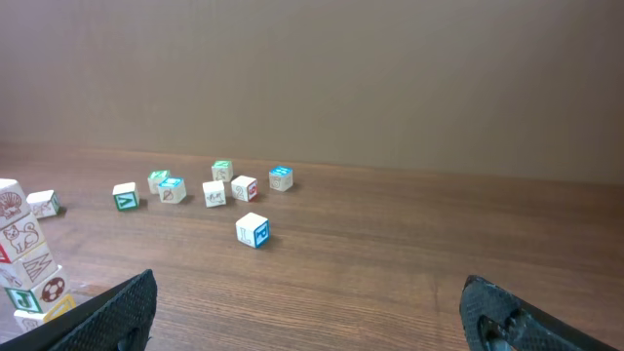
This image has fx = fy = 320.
Relative to the jaws, the side-to-side position of the blue-faced cube at 252,224 is 7 centimeters to the left.
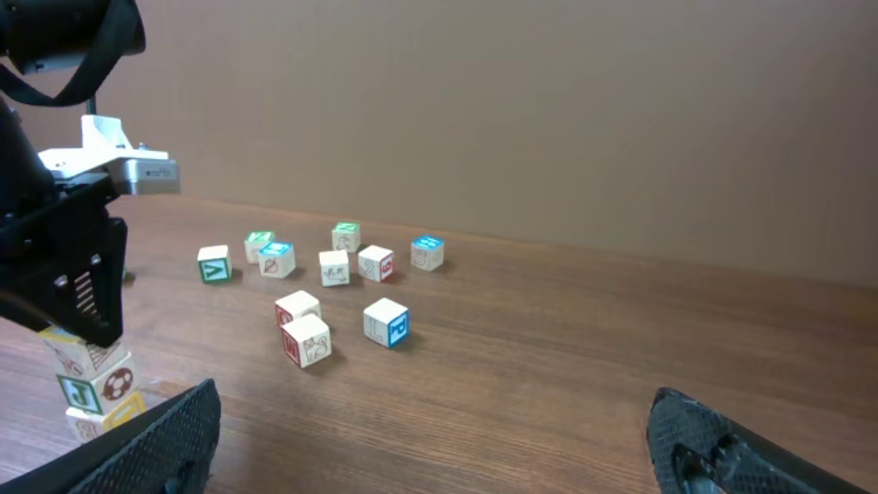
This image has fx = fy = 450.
Relative to the jaws, the side-to-side position of the blue-faced cube at 386,314 is 5 centimeters to the left.
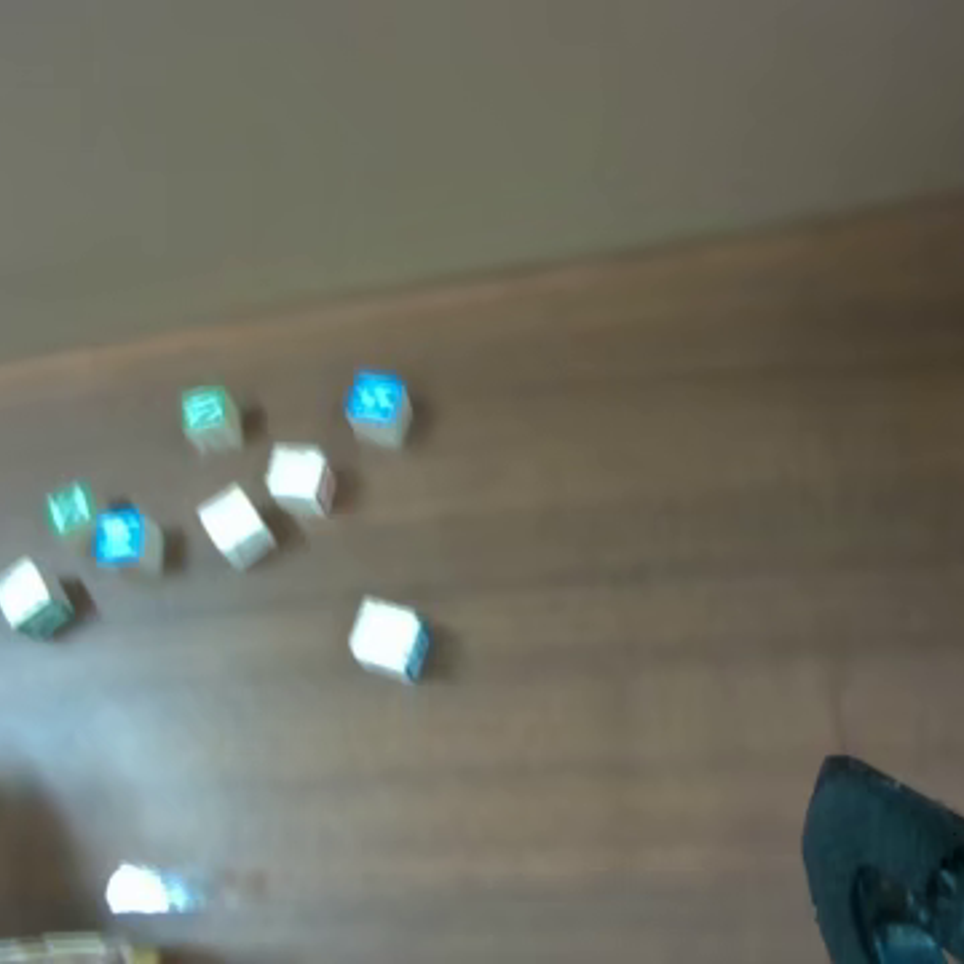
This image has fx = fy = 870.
Relative to the jaws, the side-to-side position of the pale cube at 239,534 is 9 centimeters to the left.
